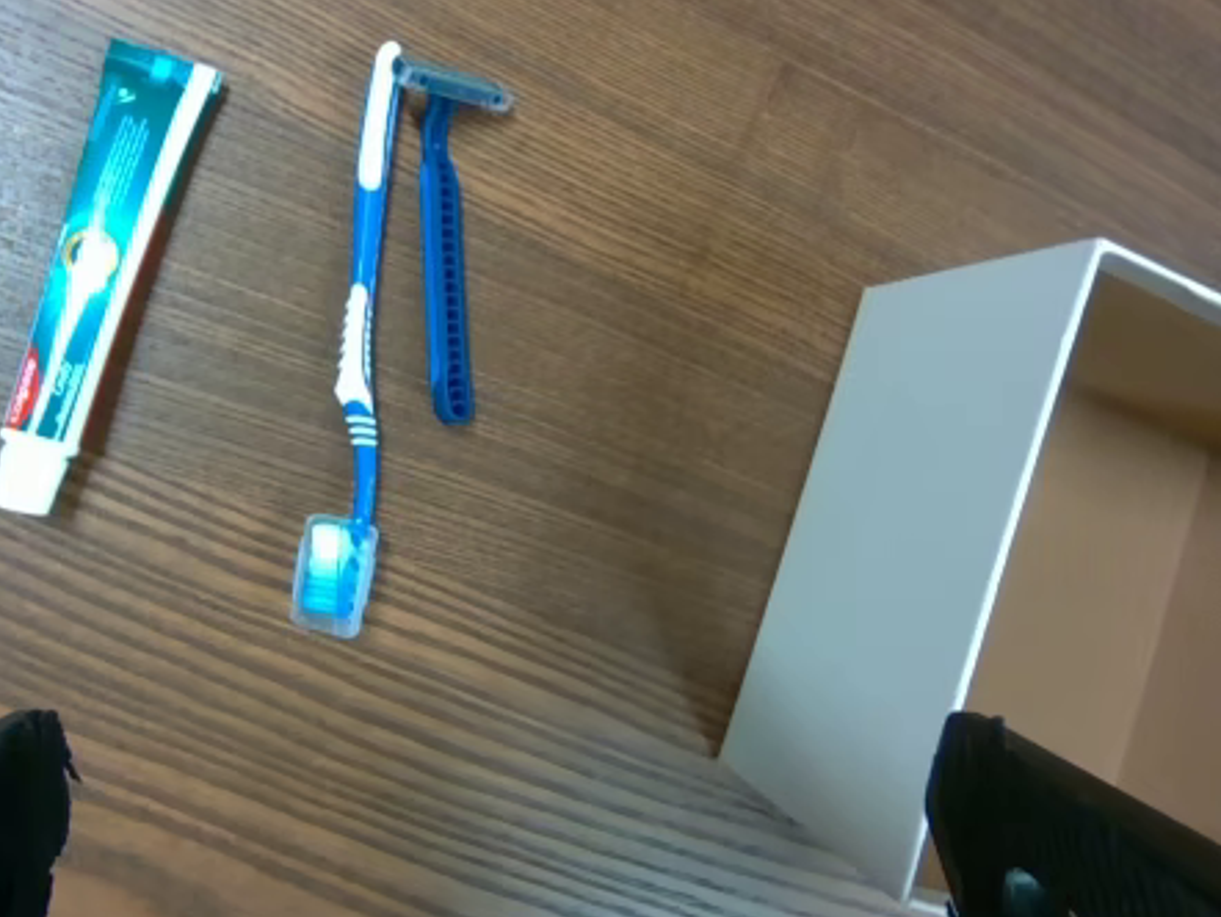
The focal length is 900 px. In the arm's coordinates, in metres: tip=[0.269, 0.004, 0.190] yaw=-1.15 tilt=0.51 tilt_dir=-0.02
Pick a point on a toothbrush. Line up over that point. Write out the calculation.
Toothbrush: at (341, 545)
Spot straight below the gripper: (359, 545)
Gap right in the image ≈ -0.005 m
Gap up in the image ≈ 0.000 m
Image right, in the arm's axes = (cos(yaw), sin(yaw)) = (cos(-1.15), sin(-1.15)) = (0.408, -0.913)
Image up, in the arm's axes = (-sin(yaw), cos(yaw)) = (0.913, 0.408)
Move = gap right × image right + gap up × image up = -0.005 × (0.408, -0.913) + 0.000 × (0.913, 0.408) = (-0.002, 0.005) m
New position = tip + move = (0.269, 0.004) + (-0.002, 0.005) = (0.267, 0.009) m
Length of the move = √((-0.002)² + 0.005²) = 0.005 m
Lined up before moving (within 0.02 m)? 0.005 < 0.02, so yes
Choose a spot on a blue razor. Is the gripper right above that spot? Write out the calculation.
Blue razor: at (457, 89)
Spot straight below the gripper: (359, 545)
Gap right in the image ≈ 0.030 m
Gap up in the image ≈ 0.145 m
Image right, in the arm's axes = (cos(yaw), sin(yaw)) = (cos(-1.15), sin(-1.15)) = (0.408, -0.913)
Image up, in the arm's axes = (-sin(yaw), cos(yaw)) = (0.913, 0.408)
Move = gap right × image right + gap up × image up = 0.030 × (0.408, -0.913) + 0.145 × (0.913, 0.408) = (0.145, 0.032) m
New position = tip + move = (0.269, 0.004) + (0.145, 0.032) = (0.414, 0.036) m
Length of the move = √(0.145² + 0.032²) = 0.148 m
Lined up (within 0.02 m)? 0.148 ≥ 0.02, so no
